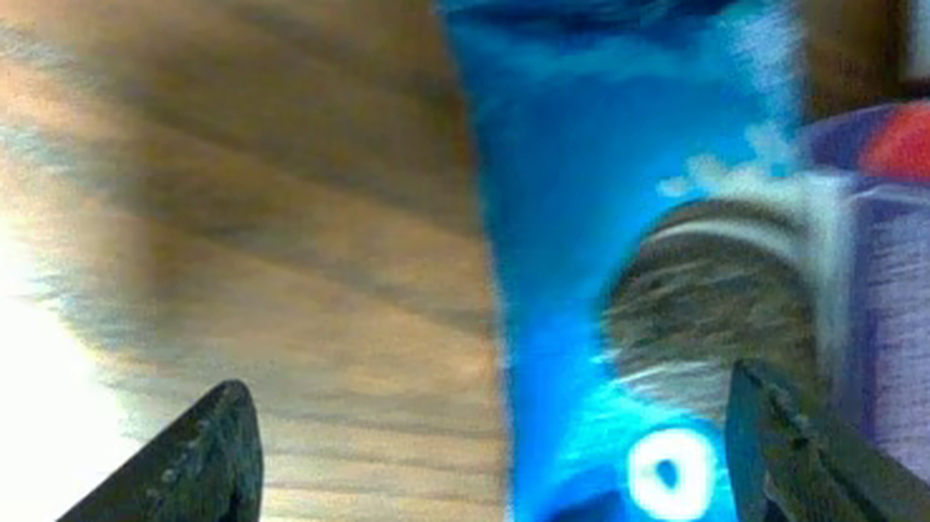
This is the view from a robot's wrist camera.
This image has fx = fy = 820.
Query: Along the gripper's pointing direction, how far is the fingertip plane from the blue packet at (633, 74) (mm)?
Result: 52 mm
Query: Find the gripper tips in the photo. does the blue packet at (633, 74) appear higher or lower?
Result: Higher
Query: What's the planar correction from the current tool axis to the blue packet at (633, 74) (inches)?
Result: Right by 1.0 in and up by 1.1 in
